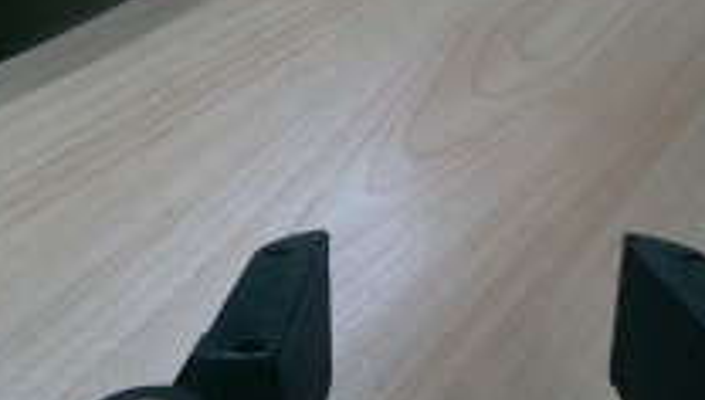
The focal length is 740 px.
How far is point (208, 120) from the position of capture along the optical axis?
0.18 m

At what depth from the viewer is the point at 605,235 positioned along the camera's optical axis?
0.534 ft

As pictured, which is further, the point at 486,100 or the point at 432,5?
the point at 432,5

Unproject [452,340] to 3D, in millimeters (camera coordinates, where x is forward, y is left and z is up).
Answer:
(143, -20, -28)

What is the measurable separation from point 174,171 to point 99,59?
0.04 m

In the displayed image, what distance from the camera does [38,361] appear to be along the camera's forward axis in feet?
0.45

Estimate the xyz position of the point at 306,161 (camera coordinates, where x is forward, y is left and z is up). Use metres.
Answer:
(0.173, 0.010, 0.009)

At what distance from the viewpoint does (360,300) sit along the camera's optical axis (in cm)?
14.8

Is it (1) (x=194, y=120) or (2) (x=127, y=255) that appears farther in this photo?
(1) (x=194, y=120)

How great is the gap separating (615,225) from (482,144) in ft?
0.12

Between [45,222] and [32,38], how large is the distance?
0.06 metres

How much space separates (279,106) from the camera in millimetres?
184

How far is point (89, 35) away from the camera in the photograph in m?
0.20

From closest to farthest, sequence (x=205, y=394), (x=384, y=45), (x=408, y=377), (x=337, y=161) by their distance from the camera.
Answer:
(x=205, y=394)
(x=408, y=377)
(x=337, y=161)
(x=384, y=45)

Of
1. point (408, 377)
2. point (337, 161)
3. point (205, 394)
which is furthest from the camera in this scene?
point (337, 161)

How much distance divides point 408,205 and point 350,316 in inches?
1.29

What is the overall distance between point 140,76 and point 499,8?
0.10 m

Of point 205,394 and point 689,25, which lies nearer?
point 205,394

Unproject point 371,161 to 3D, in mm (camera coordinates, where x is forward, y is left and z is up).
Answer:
(174, -5, 9)

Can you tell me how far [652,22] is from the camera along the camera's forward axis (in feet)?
0.72

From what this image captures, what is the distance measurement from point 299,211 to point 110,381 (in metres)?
0.05

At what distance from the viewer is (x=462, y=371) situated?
138 mm

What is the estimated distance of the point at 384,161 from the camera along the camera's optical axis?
0.572 ft
